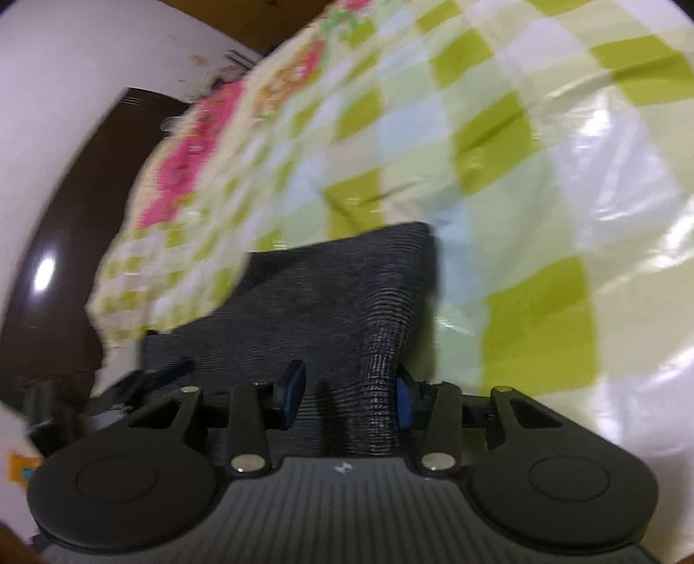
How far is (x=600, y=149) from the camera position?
0.337 feet

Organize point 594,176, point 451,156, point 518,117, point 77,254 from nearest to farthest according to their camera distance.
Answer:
point 594,176, point 518,117, point 451,156, point 77,254

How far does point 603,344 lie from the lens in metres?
0.09

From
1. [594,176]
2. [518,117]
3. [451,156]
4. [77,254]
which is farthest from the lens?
[77,254]

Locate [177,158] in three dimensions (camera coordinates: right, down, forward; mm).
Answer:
(-575, -461, 941)

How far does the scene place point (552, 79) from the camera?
0.12 metres

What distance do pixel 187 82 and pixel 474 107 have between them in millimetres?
1990

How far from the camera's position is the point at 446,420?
0.07 meters

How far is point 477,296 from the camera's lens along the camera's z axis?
14.3 centimetres

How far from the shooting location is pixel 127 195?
3.454ft

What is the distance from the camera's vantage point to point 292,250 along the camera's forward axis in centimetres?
21.2

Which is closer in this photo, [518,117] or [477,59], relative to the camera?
[518,117]

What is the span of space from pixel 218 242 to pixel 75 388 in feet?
2.95

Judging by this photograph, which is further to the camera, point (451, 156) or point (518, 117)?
point (451, 156)

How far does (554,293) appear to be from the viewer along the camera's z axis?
113mm

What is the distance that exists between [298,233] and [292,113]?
279mm

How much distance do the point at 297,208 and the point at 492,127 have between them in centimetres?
18.5

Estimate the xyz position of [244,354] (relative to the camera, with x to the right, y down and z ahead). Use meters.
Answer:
(-0.071, 0.046, 0.222)

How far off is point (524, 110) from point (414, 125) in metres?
0.09

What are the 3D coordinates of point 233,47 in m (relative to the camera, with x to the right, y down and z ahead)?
(-0.793, -1.756, 1.731)

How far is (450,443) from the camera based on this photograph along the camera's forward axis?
6.2cm

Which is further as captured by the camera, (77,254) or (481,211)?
(77,254)

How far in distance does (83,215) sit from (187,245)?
0.77m
